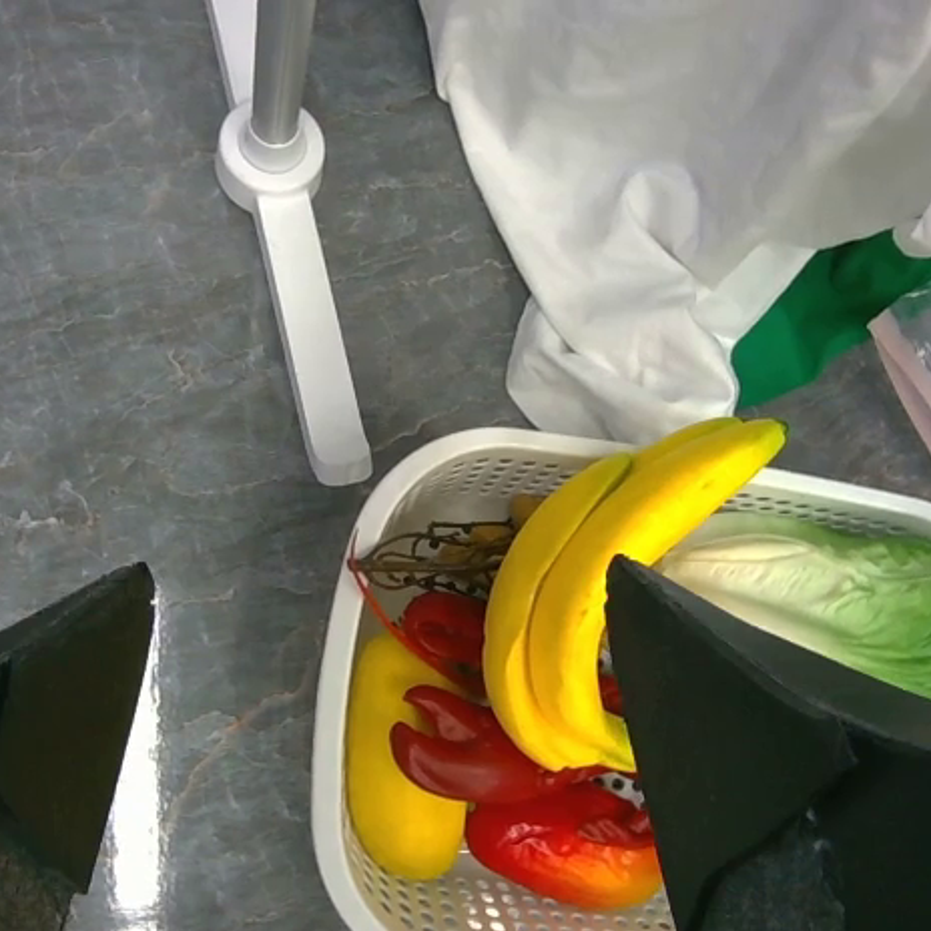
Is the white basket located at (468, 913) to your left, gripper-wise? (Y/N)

N

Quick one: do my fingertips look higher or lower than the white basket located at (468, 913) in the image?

higher

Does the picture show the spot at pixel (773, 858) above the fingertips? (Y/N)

N

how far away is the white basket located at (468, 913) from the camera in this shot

36.3 centimeters

